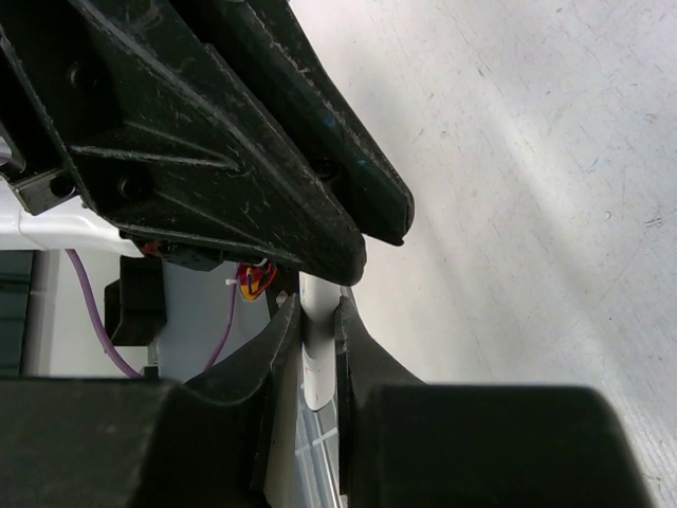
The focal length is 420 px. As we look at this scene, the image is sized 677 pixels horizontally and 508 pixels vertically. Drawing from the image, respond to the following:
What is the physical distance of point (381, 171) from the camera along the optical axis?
9.9 cm

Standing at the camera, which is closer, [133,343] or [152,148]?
[152,148]

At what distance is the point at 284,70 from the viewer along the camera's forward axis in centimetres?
9.5

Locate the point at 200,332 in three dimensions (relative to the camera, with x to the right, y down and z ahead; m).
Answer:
(-0.207, 0.108, 0.618)

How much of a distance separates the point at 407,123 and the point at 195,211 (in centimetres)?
24.4

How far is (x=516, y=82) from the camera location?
0.249 m

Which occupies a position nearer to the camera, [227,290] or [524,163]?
[524,163]

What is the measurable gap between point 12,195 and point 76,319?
6.805ft

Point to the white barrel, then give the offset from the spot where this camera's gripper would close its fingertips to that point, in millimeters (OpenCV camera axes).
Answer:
(321, 355), offset (0, 16, -7)

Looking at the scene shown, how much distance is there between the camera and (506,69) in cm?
25.6

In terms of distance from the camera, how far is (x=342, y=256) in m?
0.092

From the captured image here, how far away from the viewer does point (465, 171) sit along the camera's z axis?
272 millimetres

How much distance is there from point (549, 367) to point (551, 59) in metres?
0.172

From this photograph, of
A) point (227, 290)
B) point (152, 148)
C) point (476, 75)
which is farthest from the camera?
point (227, 290)

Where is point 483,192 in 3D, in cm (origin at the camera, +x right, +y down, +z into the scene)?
(9.1, -4.3, 26.0)

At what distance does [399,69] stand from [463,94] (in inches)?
3.08

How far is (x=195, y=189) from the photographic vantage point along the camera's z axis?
110 millimetres

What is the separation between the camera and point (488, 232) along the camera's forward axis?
25.4 cm
